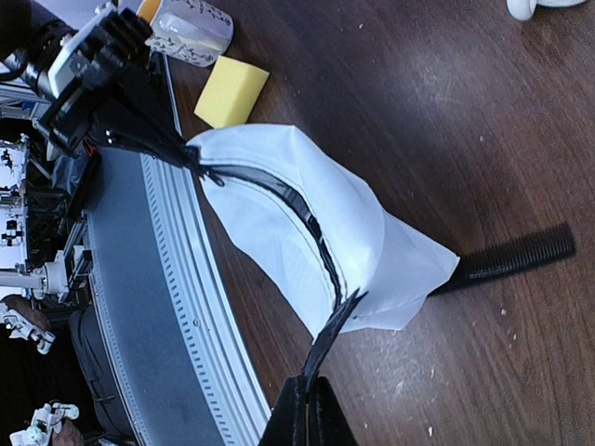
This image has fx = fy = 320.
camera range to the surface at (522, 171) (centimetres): 18.8
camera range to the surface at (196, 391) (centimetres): 41.1
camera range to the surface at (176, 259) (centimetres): 43.2
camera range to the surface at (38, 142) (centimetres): 250.9
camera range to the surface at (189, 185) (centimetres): 41.9
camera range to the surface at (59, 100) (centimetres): 15.0
